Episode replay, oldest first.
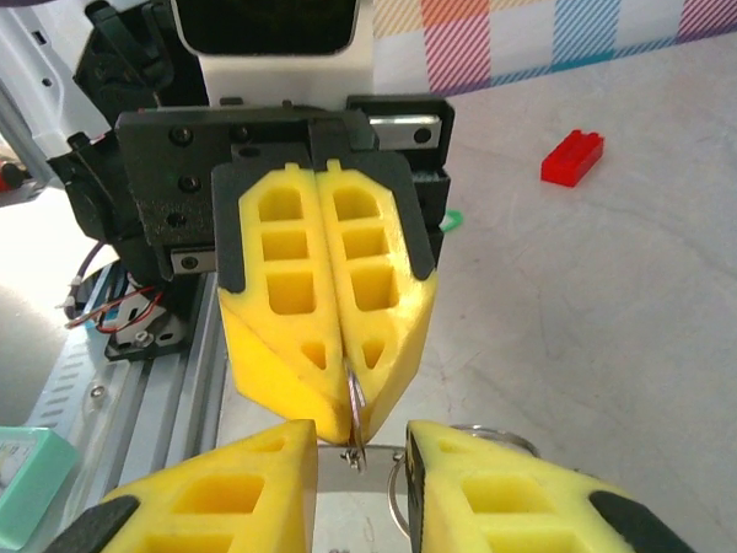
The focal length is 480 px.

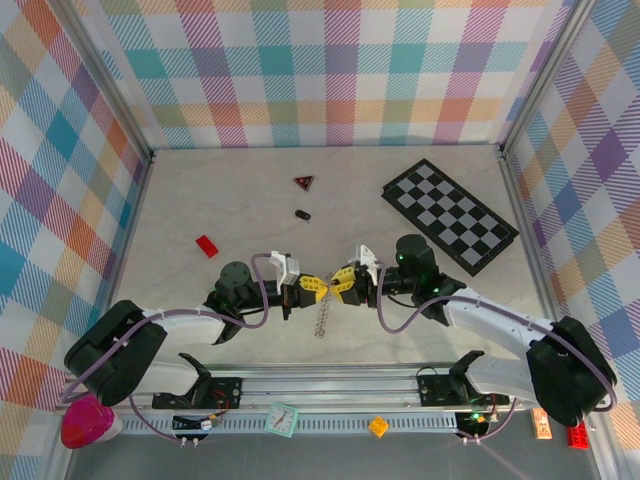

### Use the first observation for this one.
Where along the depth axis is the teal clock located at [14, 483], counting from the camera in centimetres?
27.3

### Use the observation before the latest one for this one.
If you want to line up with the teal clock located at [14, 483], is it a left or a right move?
left

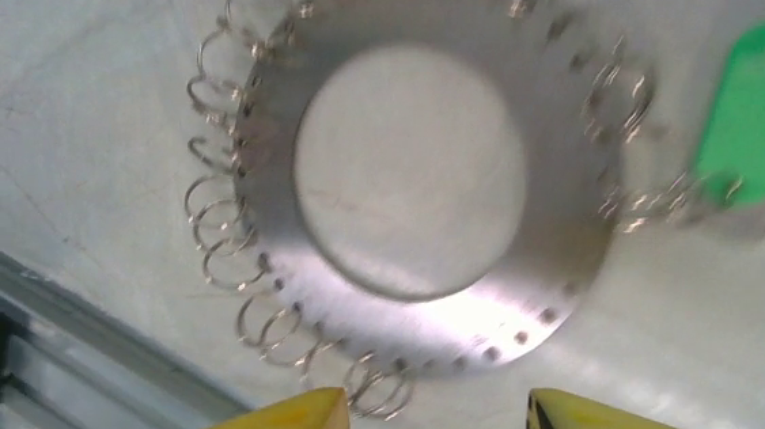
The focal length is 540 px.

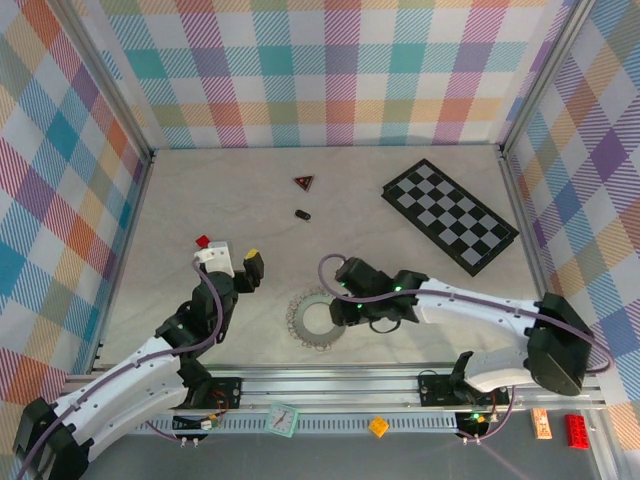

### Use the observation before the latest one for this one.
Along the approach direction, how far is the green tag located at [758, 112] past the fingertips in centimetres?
7.0

